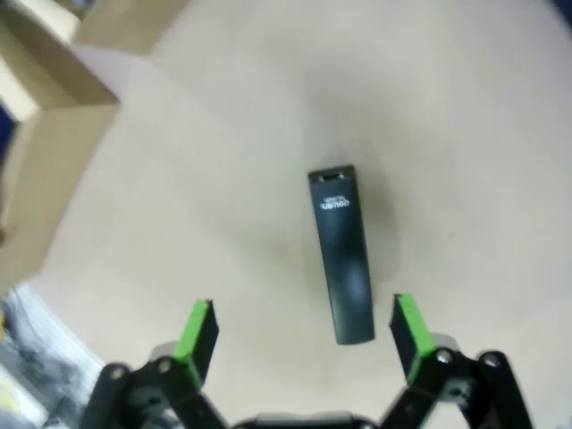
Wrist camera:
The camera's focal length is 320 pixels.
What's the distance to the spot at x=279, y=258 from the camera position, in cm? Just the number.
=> 24.7
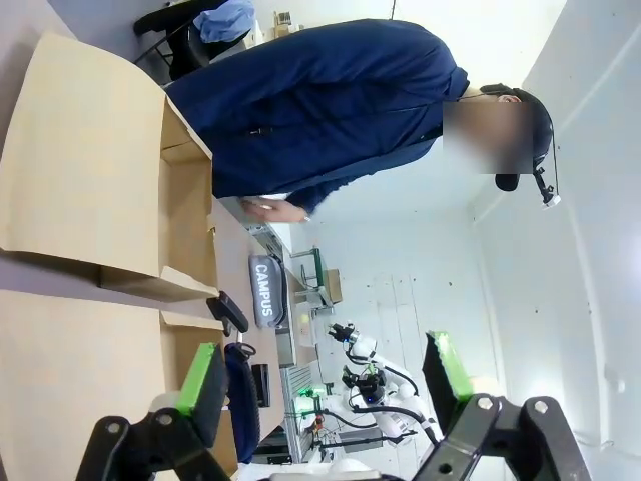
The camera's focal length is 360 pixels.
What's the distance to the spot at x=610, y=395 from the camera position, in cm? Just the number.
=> 168.9
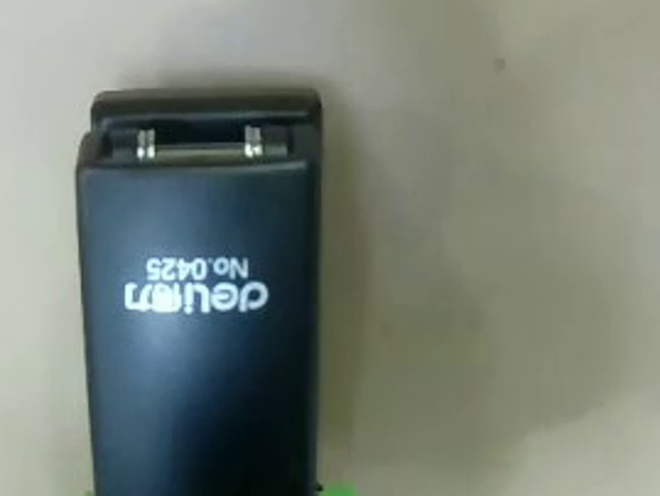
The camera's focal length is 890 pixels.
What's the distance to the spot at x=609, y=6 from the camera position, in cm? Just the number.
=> 13.0
